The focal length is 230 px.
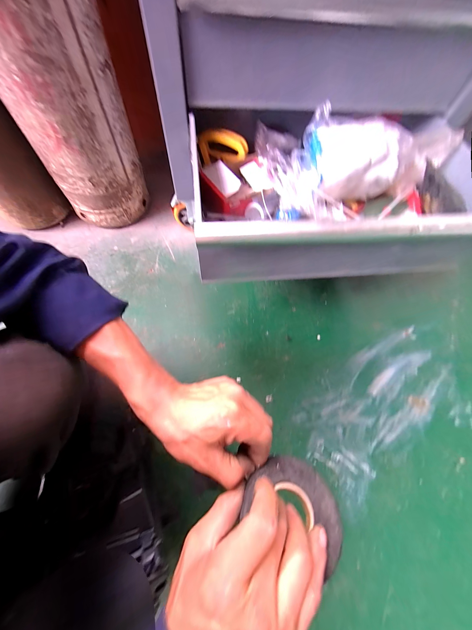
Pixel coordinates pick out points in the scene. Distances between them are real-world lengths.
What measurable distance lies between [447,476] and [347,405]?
24.6 cm

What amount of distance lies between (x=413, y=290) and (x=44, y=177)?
1.155m

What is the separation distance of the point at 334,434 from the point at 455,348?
1.466ft

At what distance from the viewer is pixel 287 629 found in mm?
145

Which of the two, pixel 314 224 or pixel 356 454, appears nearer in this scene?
pixel 314 224

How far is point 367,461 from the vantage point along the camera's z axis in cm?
52.4

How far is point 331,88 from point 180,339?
2.164 ft

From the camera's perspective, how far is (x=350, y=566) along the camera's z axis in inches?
17.80

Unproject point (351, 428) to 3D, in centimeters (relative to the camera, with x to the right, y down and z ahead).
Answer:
(28.6, 28.0, 55.6)

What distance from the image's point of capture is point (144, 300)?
66.6cm

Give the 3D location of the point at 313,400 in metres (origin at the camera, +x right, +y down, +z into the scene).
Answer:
(0.199, 0.219, 0.580)

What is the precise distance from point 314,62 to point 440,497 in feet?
3.021

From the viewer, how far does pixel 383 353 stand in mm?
643

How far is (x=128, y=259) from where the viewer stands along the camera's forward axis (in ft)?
2.429

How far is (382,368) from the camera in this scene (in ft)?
2.049

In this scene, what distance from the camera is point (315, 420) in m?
0.560

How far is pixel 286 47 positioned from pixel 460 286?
77.5cm

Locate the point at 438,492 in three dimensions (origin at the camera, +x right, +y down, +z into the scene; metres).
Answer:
(0.449, 0.394, 0.499)

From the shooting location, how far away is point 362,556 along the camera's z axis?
456mm

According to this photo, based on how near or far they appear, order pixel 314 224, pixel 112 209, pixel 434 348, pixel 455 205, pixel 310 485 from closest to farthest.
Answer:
pixel 310 485, pixel 314 224, pixel 455 205, pixel 434 348, pixel 112 209

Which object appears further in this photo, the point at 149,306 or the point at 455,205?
the point at 149,306

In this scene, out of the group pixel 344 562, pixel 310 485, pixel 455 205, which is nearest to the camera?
pixel 310 485
